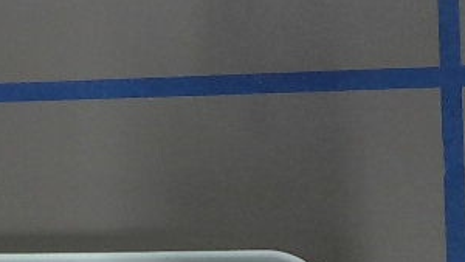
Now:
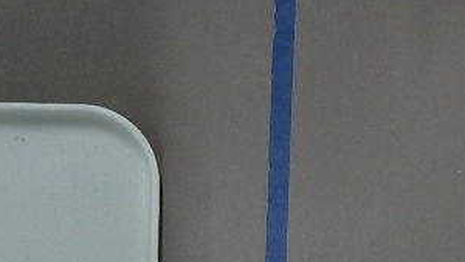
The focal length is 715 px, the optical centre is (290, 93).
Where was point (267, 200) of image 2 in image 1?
out of view
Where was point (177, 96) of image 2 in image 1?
[353, 238]
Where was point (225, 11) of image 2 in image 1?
[395, 153]
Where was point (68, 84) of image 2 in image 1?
[250, 230]
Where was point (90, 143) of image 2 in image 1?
out of view
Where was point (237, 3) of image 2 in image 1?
[407, 145]
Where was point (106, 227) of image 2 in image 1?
out of view
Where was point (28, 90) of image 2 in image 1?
[214, 237]
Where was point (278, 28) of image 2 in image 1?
[448, 166]
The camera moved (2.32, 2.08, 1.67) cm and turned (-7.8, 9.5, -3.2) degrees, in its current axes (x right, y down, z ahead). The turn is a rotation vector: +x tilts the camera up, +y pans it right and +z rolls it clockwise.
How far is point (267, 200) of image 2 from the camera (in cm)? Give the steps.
Same point in image 1: out of view, so can't triangulate
Estimated depth ≈ 34.3 cm
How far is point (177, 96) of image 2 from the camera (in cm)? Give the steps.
Same point in image 1: (353, 238)
Lens distortion: small
With the camera's turn undone = (353, 238) rotated by (7.8, -9.5, 3.2) degrees = (229, 139)
Disparity in x = 229 - 177 = 52 px
Pixels from centre = 229 - 290 = -61 px
Depth = (focal length × move right - pixels from centre × move ahead) / disparity = (715 × 2.32 - (-61) × 1.67) / 52 = (1658.8 - (-101.87)) / 52 = 1760.67 / 52 = 33.9 cm
